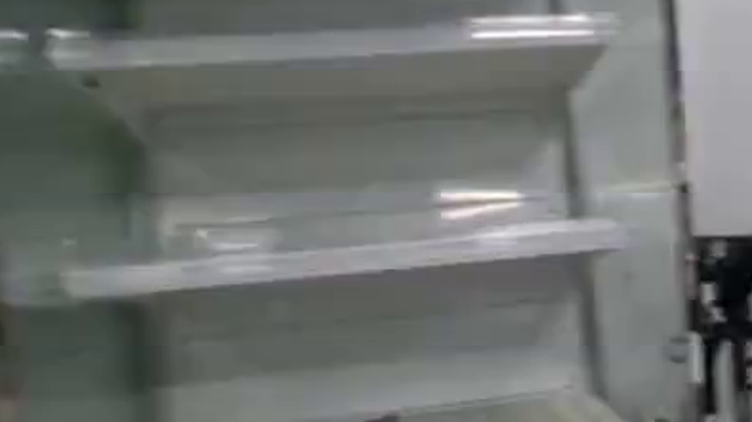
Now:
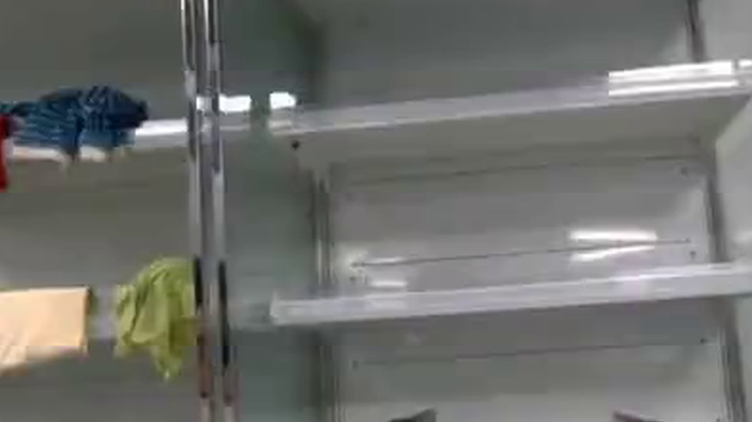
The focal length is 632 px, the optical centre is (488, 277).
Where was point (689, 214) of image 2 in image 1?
[546, 169]
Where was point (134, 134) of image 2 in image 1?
out of view
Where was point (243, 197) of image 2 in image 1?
[17, 143]
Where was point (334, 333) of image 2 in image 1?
[156, 304]
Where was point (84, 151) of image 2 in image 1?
out of view
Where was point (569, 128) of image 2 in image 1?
[419, 74]
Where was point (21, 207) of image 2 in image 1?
out of view
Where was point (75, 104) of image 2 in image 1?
out of view
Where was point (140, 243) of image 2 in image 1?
out of view
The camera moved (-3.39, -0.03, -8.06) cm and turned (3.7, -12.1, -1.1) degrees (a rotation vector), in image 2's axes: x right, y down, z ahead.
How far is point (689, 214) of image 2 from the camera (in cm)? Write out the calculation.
Same point in image 1: (546, 169)
Lens distortion: small
With the camera's turn undone = (546, 169) rotated by (-3.7, 12.1, 1.1) degrees = (686, 209)
Parallax in y = 209 - 214 = -5 px, too small to triangulate
Depth by eye ~ 144.9 cm
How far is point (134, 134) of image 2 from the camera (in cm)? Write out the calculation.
Same point in image 1: out of view, so can't triangulate
Depth by eye ~ 118.3 cm
